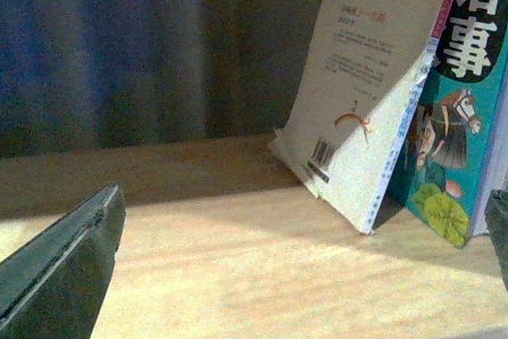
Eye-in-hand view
The teal book @ (480,33) is located 8.8 inches from the end effector's fingertips.
Centering the tool tip on the thin pale book @ (377,90) calls for a sideways translation of 2.9 inches right.
